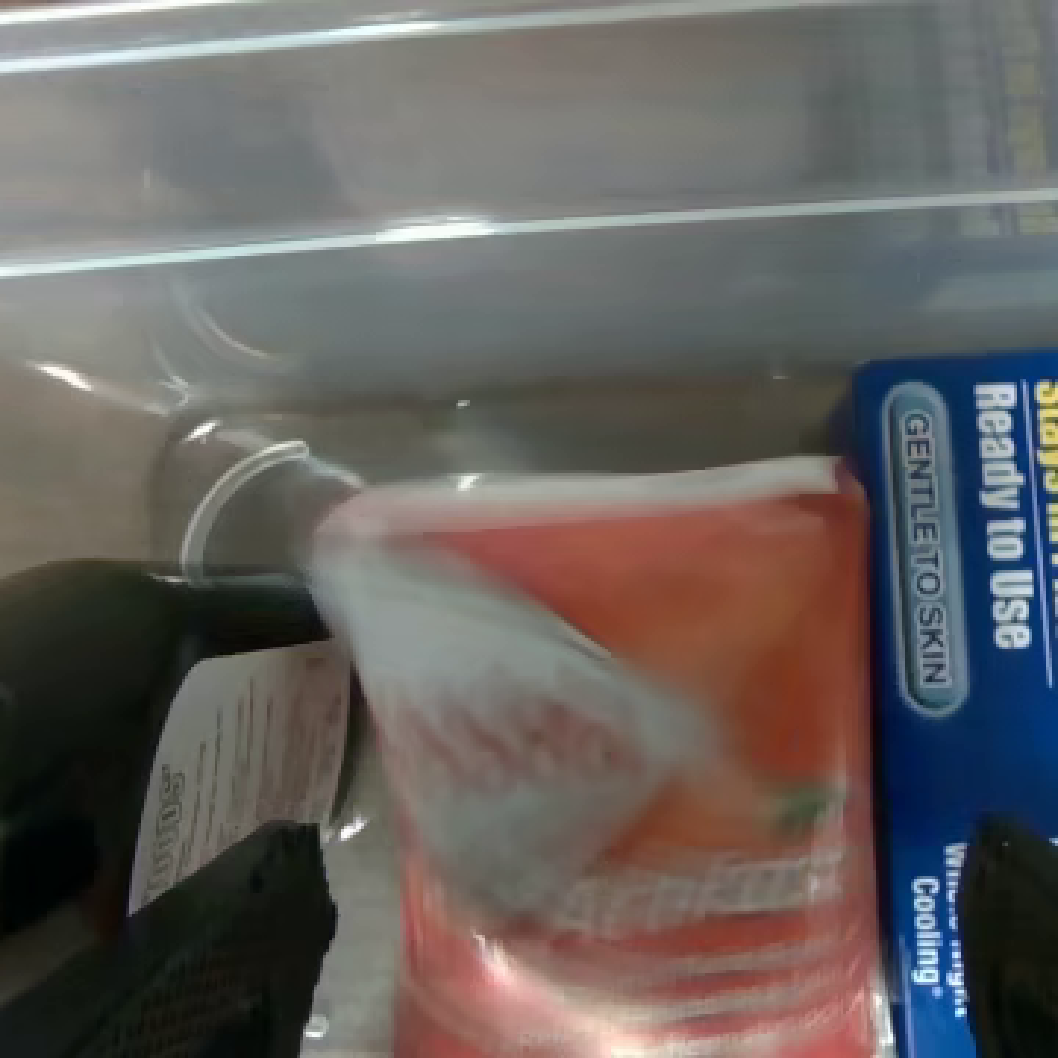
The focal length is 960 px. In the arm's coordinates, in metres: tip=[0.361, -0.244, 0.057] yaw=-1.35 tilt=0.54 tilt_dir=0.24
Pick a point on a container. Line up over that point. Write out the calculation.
Container: at (104, 245)
Where the gripper would land: (611, 813)
Gap right in the picture: about -0.053 m
Gap up in the picture: about 0.062 m
Picture right, in the arm's axes = (cos(yaw), sin(yaw)) = (cos(-1.35), sin(-1.35)) = (0.219, -0.976)
Picture up, in the arm's axes = (-sin(yaw), cos(yaw)) = (0.976, 0.219)
Move = gap right * picture right + gap up * picture up = -0.053 * (0.219, -0.976) + 0.062 * (0.976, 0.219) = (0.049, 0.065) m
New position = tip + move = (0.361, -0.244) + (0.049, 0.065) = (0.410, -0.179) m
Length of the move = sqrt(0.049^2 + 0.065^2) = 0.081 m
Lined up already (within 0.02 m)? 0.081 >= 0.02, so no
